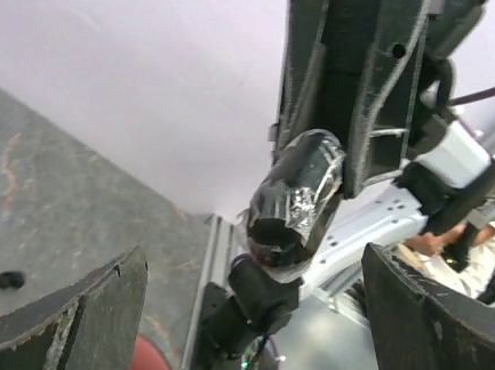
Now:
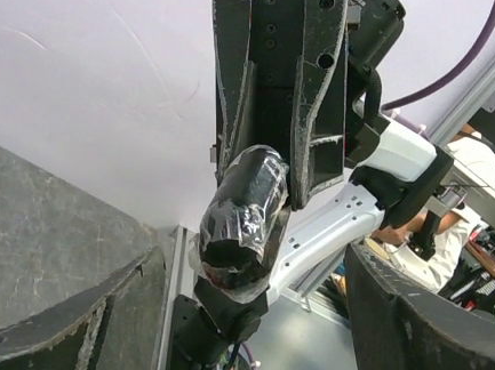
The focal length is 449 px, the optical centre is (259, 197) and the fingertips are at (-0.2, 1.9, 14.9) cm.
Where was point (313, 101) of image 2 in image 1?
[379, 90]
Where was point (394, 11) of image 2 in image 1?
out of view
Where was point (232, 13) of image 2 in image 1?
out of view
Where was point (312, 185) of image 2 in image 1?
[367, 176]
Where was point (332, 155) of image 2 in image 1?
[391, 148]
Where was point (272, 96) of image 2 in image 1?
[338, 81]
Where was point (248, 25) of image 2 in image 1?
[323, 7]
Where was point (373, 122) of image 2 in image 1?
[442, 114]
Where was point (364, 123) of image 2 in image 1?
[432, 115]
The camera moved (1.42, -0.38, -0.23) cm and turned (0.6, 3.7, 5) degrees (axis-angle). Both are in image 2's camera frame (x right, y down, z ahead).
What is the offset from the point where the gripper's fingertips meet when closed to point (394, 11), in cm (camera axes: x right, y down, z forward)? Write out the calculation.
Same point in image 1: out of view, so can't triangulate
Estimated depth ≈ 30.6 cm
Right of the camera ≈ 9.3 cm
Down from the camera ≈ -12.8 cm
Offset = (right, down, depth) - fingertips = (9.3, -12.8, 30.6) - (-0.2, 1.9, 14.9) = (9.5, -14.7, 15.7) cm
Between the fingers? no
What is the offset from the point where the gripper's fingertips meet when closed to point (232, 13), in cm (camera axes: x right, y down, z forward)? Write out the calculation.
Same point in image 1: out of view, so can't triangulate
Estimated depth ≈ 23.2 cm
Right of the camera = (x - centre x) × depth / focal length = (232 - 259) × 23.2 / 449 = -1.4 cm
Down from the camera = (y - centre y) × depth / focal length = (13 - 197) × 23.2 / 449 = -9.5 cm
Offset = (right, down, depth) - fingertips = (-1.4, -9.5, 23.2) - (-0.2, 1.9, 14.9) = (-1.2, -11.4, 8.3) cm
Between the fingers? no
